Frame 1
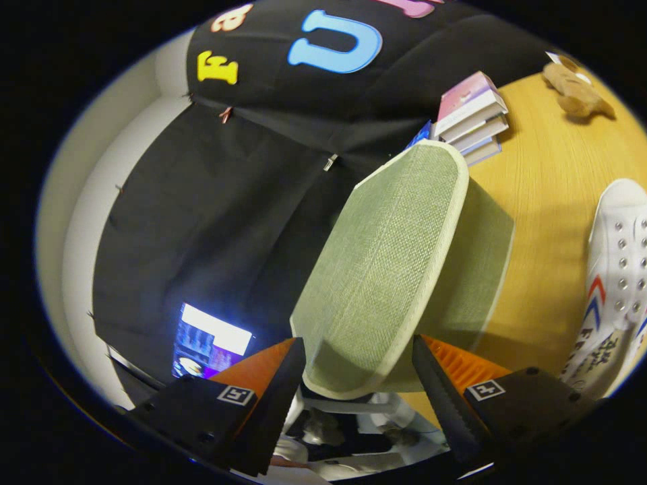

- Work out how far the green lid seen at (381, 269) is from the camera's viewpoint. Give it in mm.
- Depth: 140mm.
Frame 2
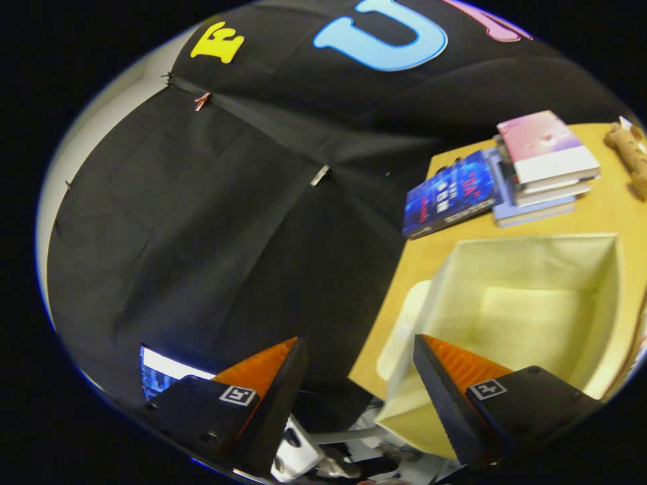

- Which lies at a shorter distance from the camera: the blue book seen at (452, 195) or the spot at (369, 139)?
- It's the blue book seen at (452, 195).
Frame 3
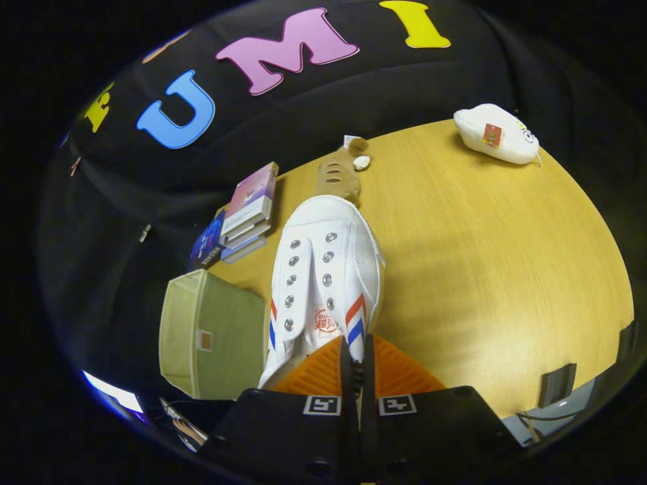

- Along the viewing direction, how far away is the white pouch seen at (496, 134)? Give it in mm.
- I'd estimate 253mm.
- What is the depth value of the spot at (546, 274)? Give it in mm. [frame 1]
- 136mm.
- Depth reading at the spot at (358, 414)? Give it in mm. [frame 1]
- Looks like 1038mm.
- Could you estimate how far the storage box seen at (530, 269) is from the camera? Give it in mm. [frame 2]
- I'd estimate 175mm.
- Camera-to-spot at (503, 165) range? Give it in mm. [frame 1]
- About 260mm.
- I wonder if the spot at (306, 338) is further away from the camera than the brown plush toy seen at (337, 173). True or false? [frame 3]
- false
